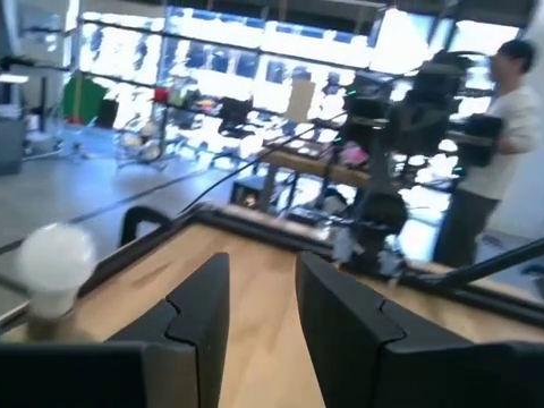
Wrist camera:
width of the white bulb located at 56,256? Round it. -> The span of the white bulb located at 56,256 from edge to edge is 5 centimetres.
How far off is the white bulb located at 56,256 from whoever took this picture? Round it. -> The distance from the camera to the white bulb located at 56,256 is 29 centimetres.
